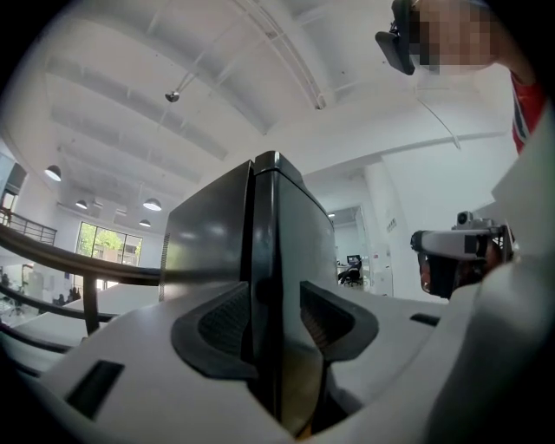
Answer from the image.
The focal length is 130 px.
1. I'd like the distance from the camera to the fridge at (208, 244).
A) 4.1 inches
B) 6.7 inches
B)
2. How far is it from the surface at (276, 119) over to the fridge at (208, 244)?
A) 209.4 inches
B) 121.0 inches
B)
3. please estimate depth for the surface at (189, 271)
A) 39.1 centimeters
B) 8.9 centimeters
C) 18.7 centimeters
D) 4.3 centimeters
C)
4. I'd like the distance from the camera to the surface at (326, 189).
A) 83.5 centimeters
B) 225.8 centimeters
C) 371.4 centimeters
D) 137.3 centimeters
C)
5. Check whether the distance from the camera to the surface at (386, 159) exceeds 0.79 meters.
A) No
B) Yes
B)
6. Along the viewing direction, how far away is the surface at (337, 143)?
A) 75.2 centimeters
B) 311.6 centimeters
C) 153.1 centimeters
C)
